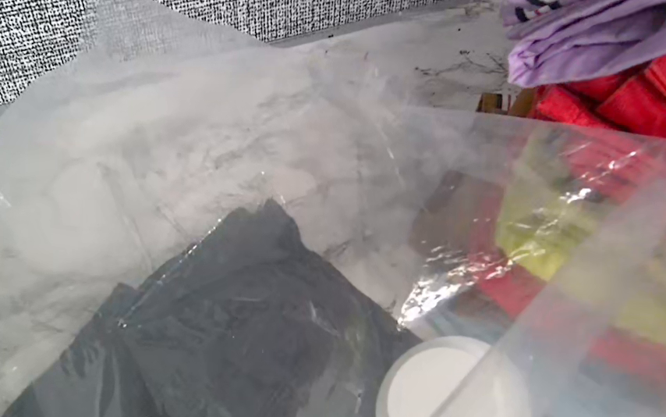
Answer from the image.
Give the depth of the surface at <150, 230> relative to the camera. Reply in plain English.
36.3 centimetres.
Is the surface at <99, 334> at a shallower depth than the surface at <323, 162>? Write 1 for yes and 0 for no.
1
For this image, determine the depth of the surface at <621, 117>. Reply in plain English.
30.0 centimetres or so.
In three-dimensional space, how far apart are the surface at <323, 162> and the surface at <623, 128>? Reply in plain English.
That's roughly 18.7 centimetres.
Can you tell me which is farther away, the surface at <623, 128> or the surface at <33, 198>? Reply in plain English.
I think the surface at <33, 198>.
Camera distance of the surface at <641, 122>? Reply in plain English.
The surface at <641, 122> sits about 29.4 centimetres away.
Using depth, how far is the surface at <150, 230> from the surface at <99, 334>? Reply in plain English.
roughly 9.2 centimetres
